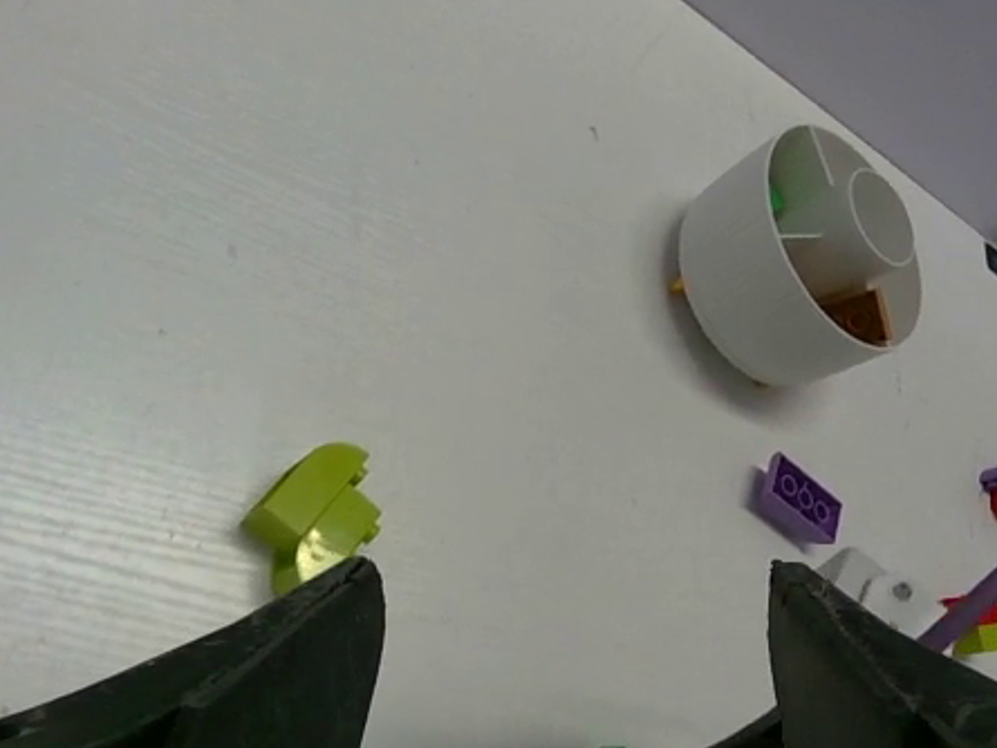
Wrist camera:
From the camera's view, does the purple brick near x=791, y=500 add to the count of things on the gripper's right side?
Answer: yes
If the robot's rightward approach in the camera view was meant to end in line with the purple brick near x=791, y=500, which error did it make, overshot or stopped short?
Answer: stopped short
